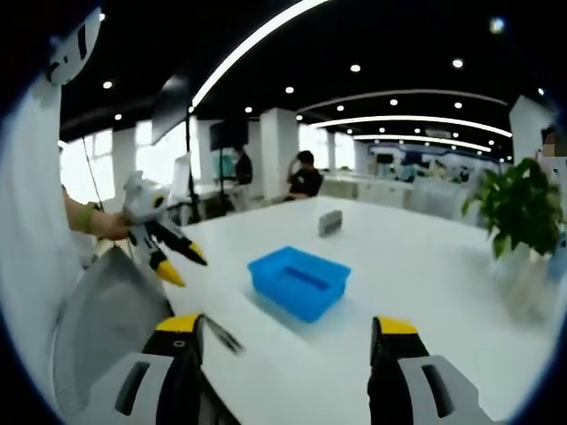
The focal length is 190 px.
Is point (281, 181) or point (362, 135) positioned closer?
point (281, 181)

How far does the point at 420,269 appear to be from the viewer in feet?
1.263

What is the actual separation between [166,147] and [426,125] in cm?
656.5

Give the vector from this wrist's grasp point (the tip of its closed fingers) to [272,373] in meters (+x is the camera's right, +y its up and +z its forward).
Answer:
(-0.022, -0.131, 0.062)

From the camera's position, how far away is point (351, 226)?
718 millimetres

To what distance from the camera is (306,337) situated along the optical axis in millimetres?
247

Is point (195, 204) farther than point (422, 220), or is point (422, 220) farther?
point (195, 204)

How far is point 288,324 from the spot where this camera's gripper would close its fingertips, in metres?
0.182

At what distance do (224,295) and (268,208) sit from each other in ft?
2.444

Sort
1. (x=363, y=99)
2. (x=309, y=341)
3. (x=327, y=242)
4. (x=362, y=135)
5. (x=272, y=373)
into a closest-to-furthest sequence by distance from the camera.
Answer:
(x=272, y=373) < (x=309, y=341) < (x=327, y=242) < (x=363, y=99) < (x=362, y=135)

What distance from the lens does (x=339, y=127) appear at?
5.113 m

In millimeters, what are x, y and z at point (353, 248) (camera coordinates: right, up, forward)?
(199, -71, 534)

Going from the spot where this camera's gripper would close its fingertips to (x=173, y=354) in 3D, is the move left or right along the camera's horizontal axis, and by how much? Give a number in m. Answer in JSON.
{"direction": "left", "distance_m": 0.072}

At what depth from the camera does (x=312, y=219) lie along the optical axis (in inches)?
32.47

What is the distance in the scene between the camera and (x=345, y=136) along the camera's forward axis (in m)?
5.317

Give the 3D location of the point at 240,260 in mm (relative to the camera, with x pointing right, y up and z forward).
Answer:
(-124, -98, 490)

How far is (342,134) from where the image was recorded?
530.8 centimetres

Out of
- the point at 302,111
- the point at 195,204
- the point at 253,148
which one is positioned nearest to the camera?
the point at 195,204

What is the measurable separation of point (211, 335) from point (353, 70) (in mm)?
3361

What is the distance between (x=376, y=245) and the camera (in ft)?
1.777

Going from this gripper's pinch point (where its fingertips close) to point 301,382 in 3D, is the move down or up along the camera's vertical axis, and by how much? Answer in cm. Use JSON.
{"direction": "down", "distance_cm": 13.5}

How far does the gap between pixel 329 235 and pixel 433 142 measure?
5389 millimetres

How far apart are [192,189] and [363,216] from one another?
940mm

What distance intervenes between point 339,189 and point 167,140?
3826 mm

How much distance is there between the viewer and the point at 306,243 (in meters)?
0.587

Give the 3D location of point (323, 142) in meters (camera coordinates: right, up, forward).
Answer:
(1.143, 2.506, 5.296)

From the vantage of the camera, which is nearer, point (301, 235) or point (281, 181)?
point (301, 235)
